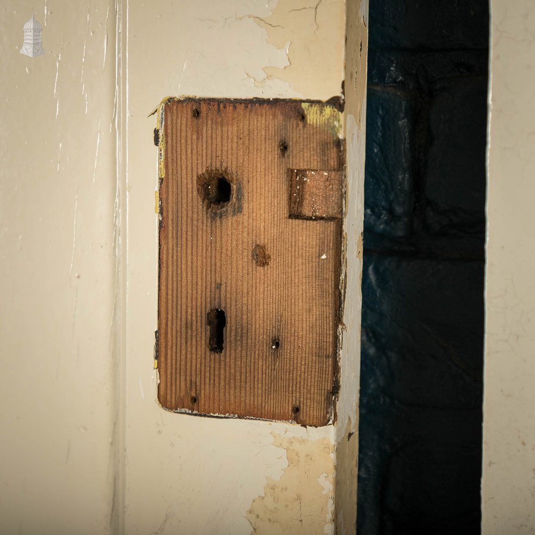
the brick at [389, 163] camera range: 0.384 m
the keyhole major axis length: 0.019 m
